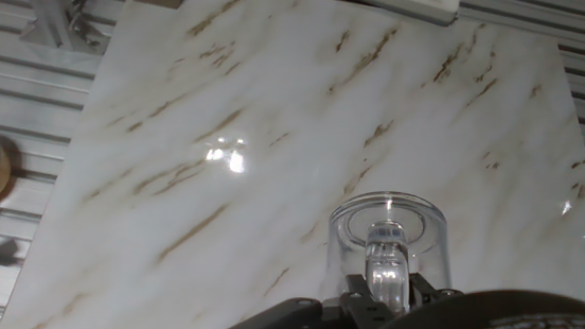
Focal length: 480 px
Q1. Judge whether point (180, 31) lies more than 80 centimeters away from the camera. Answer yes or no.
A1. No.

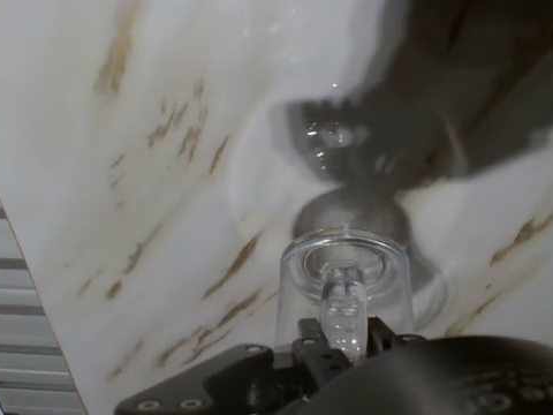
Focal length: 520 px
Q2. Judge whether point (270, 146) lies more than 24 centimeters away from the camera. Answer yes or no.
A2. Yes.

